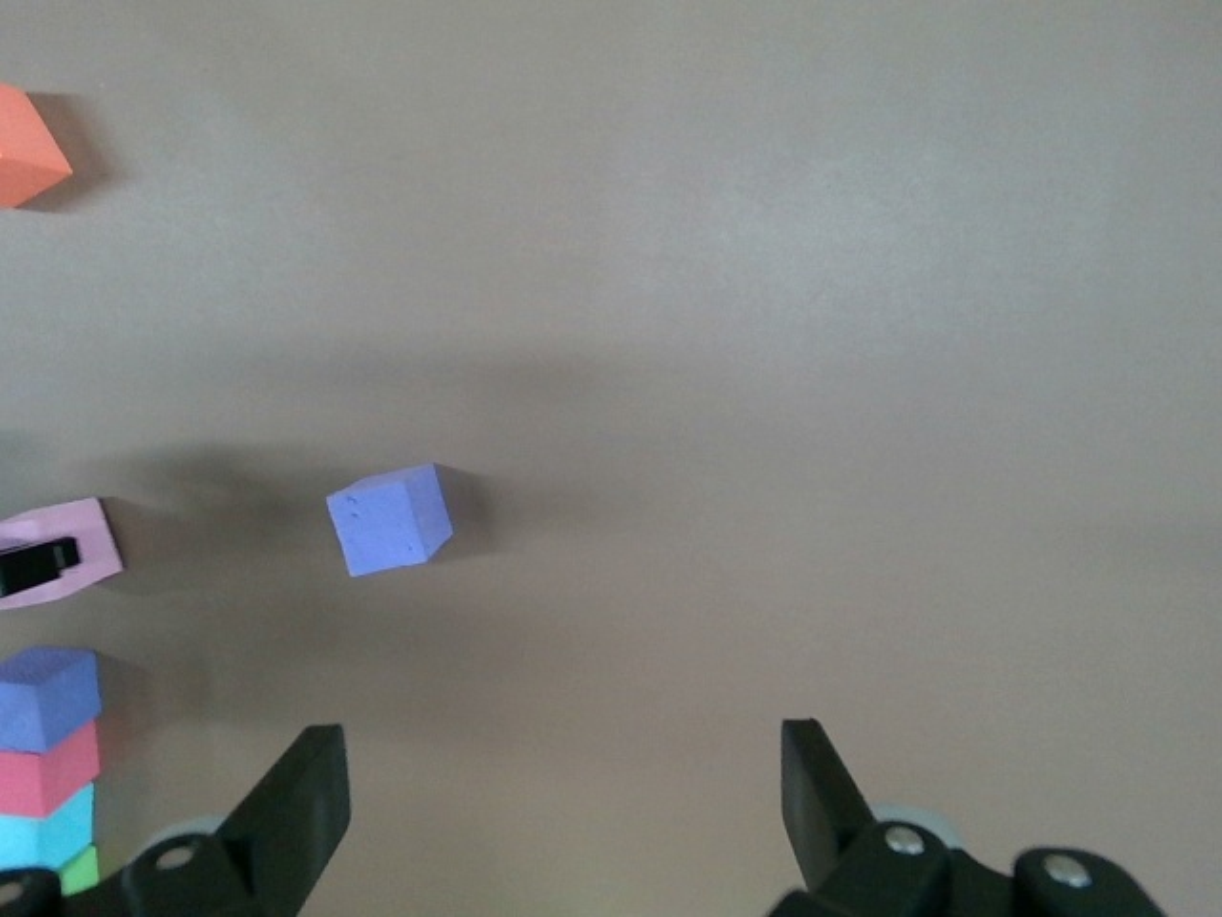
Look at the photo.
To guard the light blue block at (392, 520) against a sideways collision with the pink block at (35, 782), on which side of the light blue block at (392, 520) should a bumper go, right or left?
Left.
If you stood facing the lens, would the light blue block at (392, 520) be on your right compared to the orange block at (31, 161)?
No.
